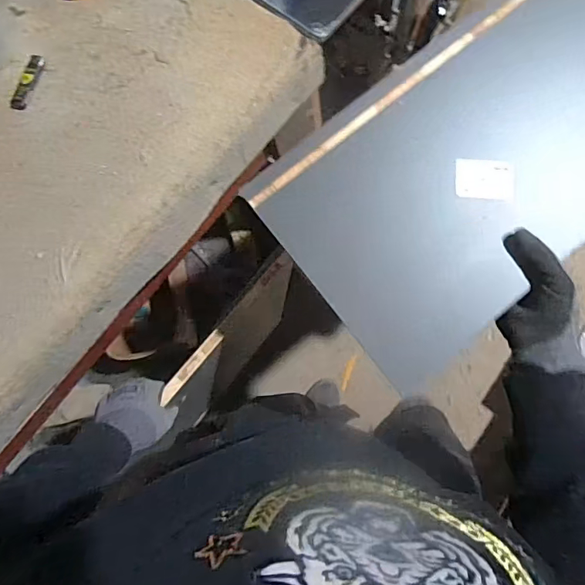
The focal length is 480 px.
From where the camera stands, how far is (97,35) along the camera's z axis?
0.69m

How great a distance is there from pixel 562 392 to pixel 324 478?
25.0cm

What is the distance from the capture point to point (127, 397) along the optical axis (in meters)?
0.66

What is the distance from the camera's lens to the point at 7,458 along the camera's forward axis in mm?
760

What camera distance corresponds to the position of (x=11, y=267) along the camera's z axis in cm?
64.6

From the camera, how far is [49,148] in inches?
26.42

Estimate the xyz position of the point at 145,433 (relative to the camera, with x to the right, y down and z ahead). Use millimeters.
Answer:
(-180, 168, 634)

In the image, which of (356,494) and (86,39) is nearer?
(356,494)

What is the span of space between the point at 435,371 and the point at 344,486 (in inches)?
51.16

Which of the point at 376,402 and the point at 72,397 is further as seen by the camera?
the point at 376,402

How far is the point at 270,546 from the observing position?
28.0cm

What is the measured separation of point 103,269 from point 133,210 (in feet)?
0.28

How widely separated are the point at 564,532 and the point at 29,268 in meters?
0.65

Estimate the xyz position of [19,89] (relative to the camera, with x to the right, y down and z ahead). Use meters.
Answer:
(-0.393, -0.297, 0.682)

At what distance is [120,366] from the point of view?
3.962 ft

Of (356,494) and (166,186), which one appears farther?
(166,186)

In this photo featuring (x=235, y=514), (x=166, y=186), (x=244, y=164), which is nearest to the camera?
(x=235, y=514)

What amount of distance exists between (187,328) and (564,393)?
2.818 ft

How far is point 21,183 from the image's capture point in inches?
26.11

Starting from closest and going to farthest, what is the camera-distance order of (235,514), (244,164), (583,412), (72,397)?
(235,514), (583,412), (244,164), (72,397)

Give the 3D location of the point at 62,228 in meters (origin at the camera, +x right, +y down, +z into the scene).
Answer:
(-0.301, -0.089, 0.643)

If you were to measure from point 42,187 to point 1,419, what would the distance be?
0.975 ft

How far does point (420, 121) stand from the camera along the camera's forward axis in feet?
2.79
